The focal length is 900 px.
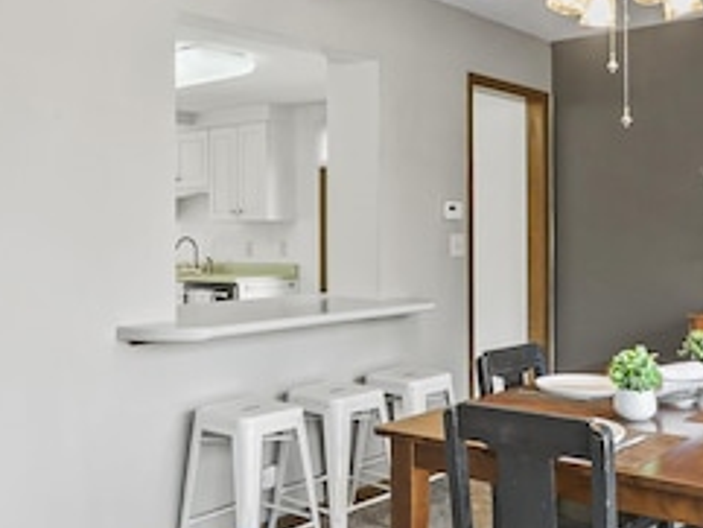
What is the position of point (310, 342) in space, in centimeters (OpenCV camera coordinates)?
(-17, 35, 400)

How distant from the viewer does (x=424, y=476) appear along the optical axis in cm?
222

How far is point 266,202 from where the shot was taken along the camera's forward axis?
24.9 feet

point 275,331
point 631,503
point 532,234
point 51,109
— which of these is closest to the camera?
point 631,503

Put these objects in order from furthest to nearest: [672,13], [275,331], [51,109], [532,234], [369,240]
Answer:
[532,234]
[369,240]
[275,331]
[51,109]
[672,13]

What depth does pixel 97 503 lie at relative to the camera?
3.19 metres

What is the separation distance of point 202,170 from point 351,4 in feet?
13.9

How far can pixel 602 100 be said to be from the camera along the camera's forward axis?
5330 millimetres

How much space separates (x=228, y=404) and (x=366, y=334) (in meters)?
0.94

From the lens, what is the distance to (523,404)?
8.26ft

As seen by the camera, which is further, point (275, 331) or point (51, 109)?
point (275, 331)

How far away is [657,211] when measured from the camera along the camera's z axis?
201 inches

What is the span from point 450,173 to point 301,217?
307 centimetres

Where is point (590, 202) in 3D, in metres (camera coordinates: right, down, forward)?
(1.45, -0.37, 5.36)

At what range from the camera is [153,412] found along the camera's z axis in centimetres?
336

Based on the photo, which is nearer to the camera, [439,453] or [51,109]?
[439,453]

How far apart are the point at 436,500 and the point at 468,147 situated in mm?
1871

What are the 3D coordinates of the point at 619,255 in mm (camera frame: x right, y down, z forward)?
(1594, -53, 5256)

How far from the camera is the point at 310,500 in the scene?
3383 millimetres

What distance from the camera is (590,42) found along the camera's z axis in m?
5.34

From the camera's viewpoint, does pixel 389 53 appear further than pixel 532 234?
No

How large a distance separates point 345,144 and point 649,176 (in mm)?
1870

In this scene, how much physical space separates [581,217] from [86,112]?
3.24 m
